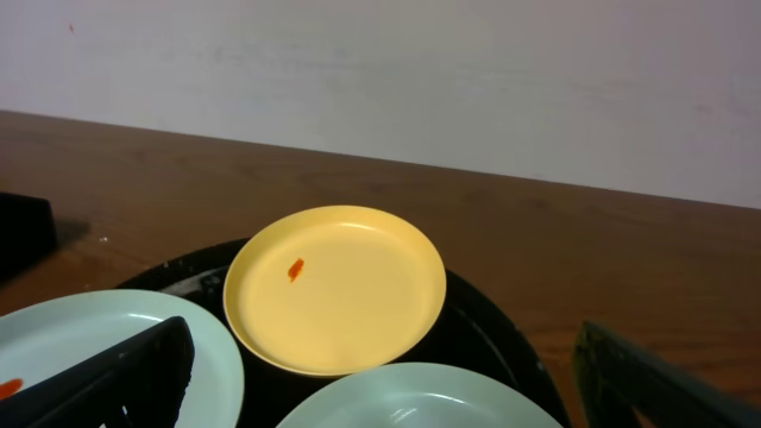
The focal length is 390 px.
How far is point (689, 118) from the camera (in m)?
0.51
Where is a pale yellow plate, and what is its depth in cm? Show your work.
Location: (331, 321)
Opposite edges: (224, 290), (445, 290)
Size in the image = 445 − 224 = 221 px
Physical size ≈ 18.1 cm
Distance = focal length × physical size ÷ size in the image = 390 × 18.1 ÷ 221 = 31.9 cm
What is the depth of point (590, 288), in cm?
37.8
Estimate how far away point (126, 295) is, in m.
0.29
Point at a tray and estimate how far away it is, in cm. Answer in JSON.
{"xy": [473, 340], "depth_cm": 30.8}
